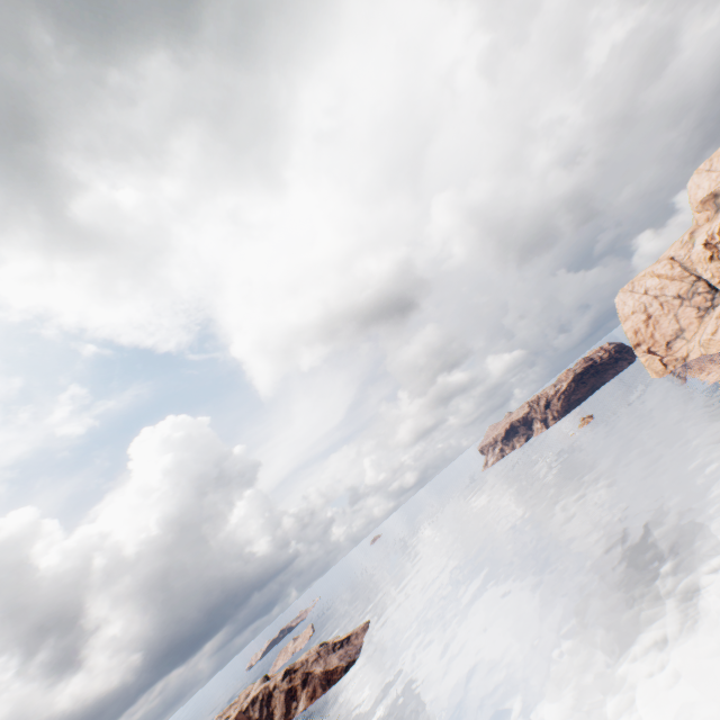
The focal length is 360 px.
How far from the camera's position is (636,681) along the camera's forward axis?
3459 cm

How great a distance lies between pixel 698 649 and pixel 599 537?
29.8 meters

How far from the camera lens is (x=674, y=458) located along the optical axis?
6469cm

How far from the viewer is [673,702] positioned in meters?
30.6

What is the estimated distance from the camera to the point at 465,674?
2189 inches

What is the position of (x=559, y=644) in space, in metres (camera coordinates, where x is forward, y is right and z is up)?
(46.25, 25.65, -36.49)

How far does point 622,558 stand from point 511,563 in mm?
30522

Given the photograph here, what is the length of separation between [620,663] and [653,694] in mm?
5351

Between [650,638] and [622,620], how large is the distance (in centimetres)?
495

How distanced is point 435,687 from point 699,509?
158 feet

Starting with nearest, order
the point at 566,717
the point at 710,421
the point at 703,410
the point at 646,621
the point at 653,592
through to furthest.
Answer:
the point at 566,717 → the point at 646,621 → the point at 653,592 → the point at 710,421 → the point at 703,410

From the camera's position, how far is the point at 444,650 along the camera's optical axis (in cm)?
6631

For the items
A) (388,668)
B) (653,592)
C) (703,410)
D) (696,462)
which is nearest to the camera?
(653,592)

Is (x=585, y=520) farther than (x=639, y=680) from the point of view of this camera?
Yes

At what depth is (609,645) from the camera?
4047cm

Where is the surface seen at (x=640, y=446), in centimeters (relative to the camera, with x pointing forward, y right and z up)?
(7988, 6228, -1910)

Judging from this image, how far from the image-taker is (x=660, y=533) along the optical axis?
5006 centimetres

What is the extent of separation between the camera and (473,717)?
153ft

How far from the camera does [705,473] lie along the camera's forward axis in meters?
54.3

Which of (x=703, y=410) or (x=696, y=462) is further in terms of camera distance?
(x=703, y=410)

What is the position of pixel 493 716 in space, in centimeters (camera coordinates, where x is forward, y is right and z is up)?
(4412, 1634, -4364)

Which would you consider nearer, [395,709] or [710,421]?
[395,709]

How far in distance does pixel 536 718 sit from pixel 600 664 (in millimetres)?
9159
